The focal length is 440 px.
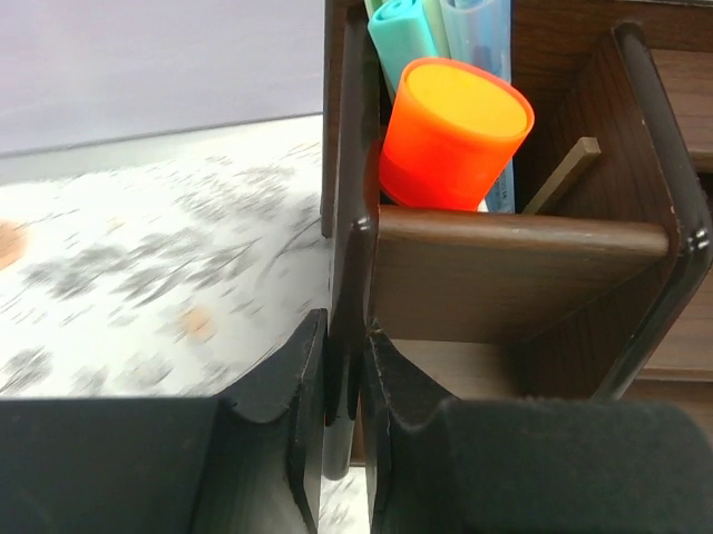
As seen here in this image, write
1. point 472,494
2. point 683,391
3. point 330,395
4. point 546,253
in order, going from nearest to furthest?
point 472,494 < point 546,253 < point 330,395 < point 683,391

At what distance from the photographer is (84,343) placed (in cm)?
20.2

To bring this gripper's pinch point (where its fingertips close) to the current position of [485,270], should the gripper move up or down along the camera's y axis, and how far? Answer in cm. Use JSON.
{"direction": "up", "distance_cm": 1.8}

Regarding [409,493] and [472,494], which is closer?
[472,494]

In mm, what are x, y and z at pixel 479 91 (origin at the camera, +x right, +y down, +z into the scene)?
(32, -43, 105)

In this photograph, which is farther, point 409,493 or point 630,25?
point 630,25

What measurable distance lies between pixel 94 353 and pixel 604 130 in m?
0.221

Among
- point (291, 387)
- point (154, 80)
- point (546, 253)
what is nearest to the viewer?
point (291, 387)

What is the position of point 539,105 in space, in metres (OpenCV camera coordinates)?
(0.066, -0.057, 0.149)

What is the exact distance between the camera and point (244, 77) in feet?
0.825

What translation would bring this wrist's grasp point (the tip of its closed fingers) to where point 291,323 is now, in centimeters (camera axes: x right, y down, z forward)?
(-2.7, 0.9, 7.3)

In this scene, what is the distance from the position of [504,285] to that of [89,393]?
183mm

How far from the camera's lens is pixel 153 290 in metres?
0.216

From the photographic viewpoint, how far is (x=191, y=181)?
9.51 inches

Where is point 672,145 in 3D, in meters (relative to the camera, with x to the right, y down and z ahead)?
(0.078, -0.030, 0.104)

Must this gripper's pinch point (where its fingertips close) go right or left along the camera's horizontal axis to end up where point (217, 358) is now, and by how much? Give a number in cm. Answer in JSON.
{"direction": "left", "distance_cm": 6.1}

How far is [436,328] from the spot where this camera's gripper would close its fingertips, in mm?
36

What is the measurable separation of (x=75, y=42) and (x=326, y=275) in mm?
164

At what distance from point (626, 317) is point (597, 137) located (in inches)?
2.06

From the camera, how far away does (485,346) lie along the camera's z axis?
17.5 centimetres

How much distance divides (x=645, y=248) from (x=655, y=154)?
24 mm

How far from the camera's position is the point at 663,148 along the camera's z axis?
104 mm

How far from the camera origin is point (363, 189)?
0.101 metres

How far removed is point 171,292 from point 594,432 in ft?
0.704

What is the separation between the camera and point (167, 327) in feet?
0.693

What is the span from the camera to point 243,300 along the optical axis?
223 mm

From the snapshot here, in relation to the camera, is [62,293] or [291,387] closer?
[291,387]
